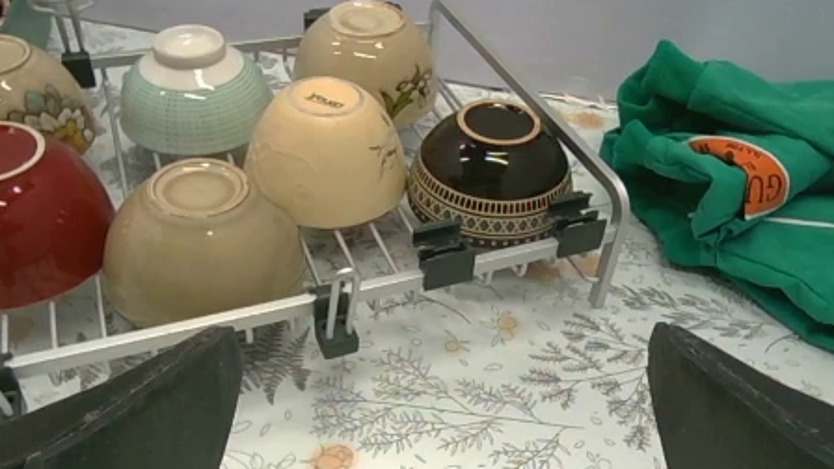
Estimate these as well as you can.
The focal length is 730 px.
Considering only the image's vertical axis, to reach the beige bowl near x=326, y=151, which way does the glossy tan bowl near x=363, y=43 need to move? down
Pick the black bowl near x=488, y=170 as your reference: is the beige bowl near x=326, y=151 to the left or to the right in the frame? left
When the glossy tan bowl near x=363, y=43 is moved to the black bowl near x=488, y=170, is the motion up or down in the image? down
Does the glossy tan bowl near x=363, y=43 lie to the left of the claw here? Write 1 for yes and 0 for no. 1
